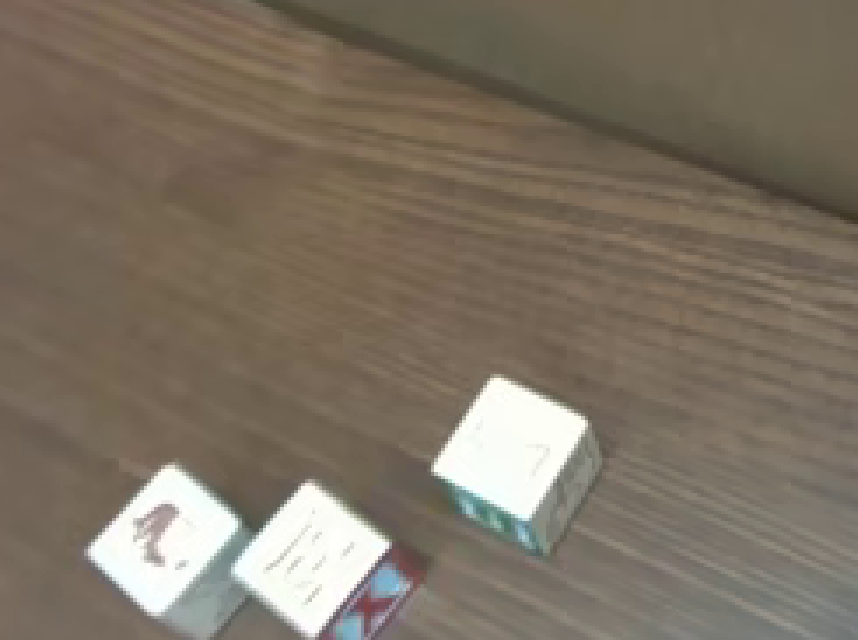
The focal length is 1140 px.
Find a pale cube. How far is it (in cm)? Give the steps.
Location: (166, 550)
Opposite edges: (127, 505), (238, 607)
Size in pixels = sqrt((238 - 127)^2 + (607 - 505)^2) = 151 px
Actual size ≈ 4.0 cm
Depth = focal length * actual size / size in pixels = 1140 * 4.0 / 151 = 30.2 cm
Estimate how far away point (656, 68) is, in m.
0.347
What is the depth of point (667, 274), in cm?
33.8
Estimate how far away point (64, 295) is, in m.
0.373
